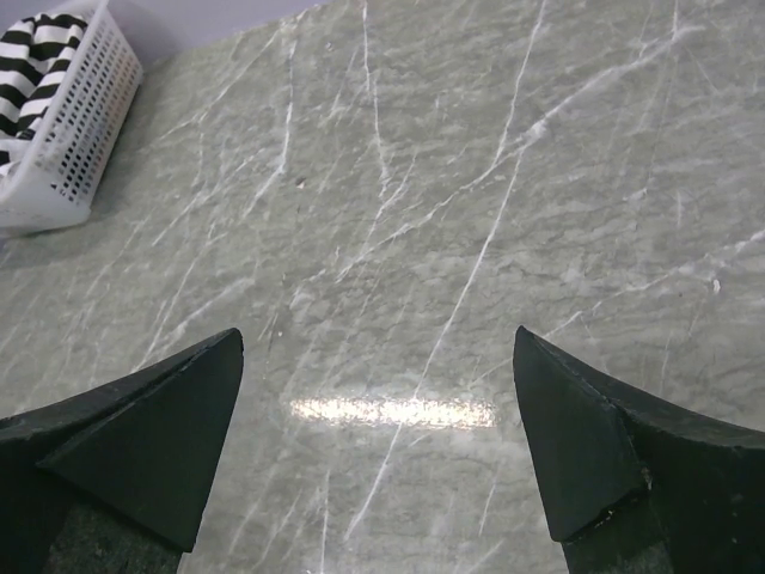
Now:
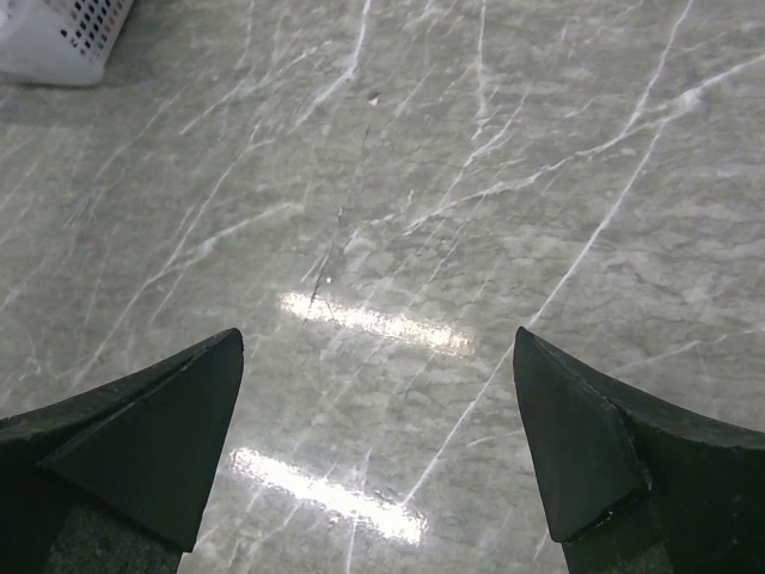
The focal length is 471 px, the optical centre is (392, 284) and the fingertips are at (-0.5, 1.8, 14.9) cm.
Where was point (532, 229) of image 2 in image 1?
[435, 254]
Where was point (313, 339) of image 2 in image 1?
[272, 386]
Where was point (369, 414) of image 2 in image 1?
[325, 439]
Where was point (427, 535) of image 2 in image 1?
[386, 536]
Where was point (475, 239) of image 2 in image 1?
[392, 273]
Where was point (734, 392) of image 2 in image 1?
[616, 346]
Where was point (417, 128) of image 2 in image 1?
[337, 198]
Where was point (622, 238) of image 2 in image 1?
[506, 244]
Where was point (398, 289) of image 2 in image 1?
[336, 328]
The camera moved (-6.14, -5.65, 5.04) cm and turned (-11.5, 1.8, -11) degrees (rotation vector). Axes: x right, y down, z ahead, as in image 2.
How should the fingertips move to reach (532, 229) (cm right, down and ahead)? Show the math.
Match in image 1: (435, 254)
Lens distortion: small
With the camera's turn undone = (435, 254) rotated by (11.5, -1.8, 11) degrees = (436, 165)
Shift in x = 436 − 532 = -96 px
Pixels from centre = 436 − 392 = 44 px
Depth = (focal length × move right − pixels from centre × move ahead) ÷ shift = (471 × (-6.14) − 44 × 5.04) ÷ (-96) = (-2891.94 − 221.76) ÷ (-96) = -3113.7 ÷ (-96) = 32.4 cm
Right of the camera = (x − centre x) × depth ÷ focal length = (532 − 392) × 32.4 ÷ 471 = 9.6 cm
Down from the camera = (y − centre y) × depth ÷ focal length = (229 − 284) × 32.4 ÷ 471 = -3.8 cm
From the fingertips = (right, down, depth) − fingertips = (9.6, -3.8, 32.4) − (-0.5, 1.8, 14.9) = (10.1, -5.6, 17.5) cm
Would the fingertips close on that exact spot? no
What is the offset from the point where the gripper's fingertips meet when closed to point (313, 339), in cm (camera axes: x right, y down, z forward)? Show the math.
Match in image 1: (272, 386)
Lens distortion: small
With the camera's turn undone = (272, 386) rotated by (11.5, -1.8, 11) degrees = (250, 265)
Shift in y = 265 − 339 = -74 px
Pixels from centre = 265 − 284 = -19 px
Depth = (focal length × move down − pixels from centre × move ahead) ÷ shift = (471 × (-5.65) − (-19) × 5.04) ÷ (-74) = (-2661.15 − (-95.76)) ÷ (-74) = -2565.39 ÷ (-74) = 34.7 cm
Right of the camera = (x − centre x) × depth ÷ focal length = (313 − 392) × 34.7 ÷ 471 = -5.8 cm
Down from the camera = (y − centre y) × depth ÷ focal length = (339 − 284) × 34.7 ÷ 471 = 4.1 cm
From the fingertips = (right, down, depth) − fingertips = (-5.8, 4.1, 34.7) − (-0.5, 1.8, 14.9) = (-5.3, 2.3, 19.8) cm
Would the fingertips close on that exact spot? no
